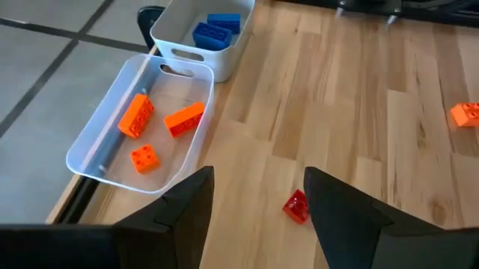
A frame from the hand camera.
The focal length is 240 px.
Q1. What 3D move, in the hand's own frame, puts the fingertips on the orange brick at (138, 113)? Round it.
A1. Left: 17 centimetres / down: 4 centimetres / forward: 27 centimetres

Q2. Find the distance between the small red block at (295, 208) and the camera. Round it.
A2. About 32 centimetres

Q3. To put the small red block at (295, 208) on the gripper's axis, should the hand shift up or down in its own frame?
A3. Down

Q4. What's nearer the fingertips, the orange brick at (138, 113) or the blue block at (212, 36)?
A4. The orange brick

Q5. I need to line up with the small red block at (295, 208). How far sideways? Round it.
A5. Right: 6 centimetres

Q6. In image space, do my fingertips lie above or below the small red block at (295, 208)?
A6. Above

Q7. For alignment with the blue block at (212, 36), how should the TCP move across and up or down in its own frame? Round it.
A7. Left: 6 centimetres / up: 8 centimetres

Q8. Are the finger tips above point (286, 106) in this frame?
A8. No

